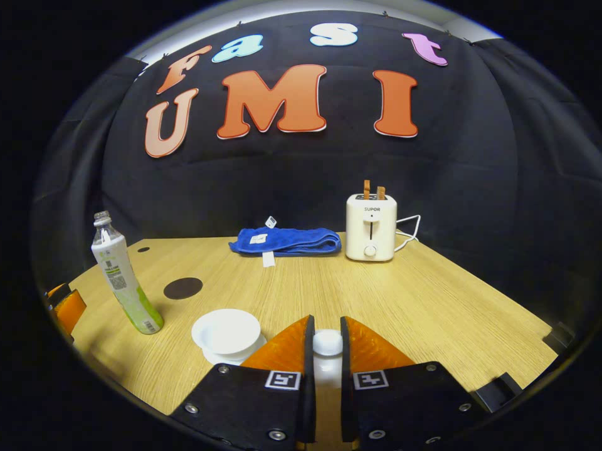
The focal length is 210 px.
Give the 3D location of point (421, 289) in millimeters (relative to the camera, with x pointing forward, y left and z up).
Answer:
(324, -236, -143)

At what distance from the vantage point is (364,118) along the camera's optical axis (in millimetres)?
590

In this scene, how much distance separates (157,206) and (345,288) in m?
0.807

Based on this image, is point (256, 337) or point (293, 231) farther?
point (293, 231)

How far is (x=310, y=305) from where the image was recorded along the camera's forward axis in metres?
0.316

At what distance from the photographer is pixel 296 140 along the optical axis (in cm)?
63.1

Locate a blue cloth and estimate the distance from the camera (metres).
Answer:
(286, 240), 0.585 metres

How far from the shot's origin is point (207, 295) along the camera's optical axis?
1.150 ft

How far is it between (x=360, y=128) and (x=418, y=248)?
1.648 feet

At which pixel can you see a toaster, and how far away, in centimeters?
(370, 227), 46.0 centimeters

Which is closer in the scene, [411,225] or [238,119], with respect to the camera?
[238,119]

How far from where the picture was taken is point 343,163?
657 millimetres

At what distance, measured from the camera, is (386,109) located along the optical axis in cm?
57.0

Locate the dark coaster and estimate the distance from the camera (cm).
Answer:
(183, 287), 37.2 cm

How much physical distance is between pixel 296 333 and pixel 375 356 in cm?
5.5

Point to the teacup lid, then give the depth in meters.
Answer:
(327, 342), 0.106 meters

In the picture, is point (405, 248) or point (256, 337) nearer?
point (256, 337)

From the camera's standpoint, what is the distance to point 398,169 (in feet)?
2.159

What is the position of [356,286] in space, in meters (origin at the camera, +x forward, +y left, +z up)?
(0.371, -0.109, -0.138)

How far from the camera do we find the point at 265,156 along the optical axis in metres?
0.652

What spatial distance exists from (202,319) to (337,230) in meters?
0.611

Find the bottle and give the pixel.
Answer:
[121, 282]
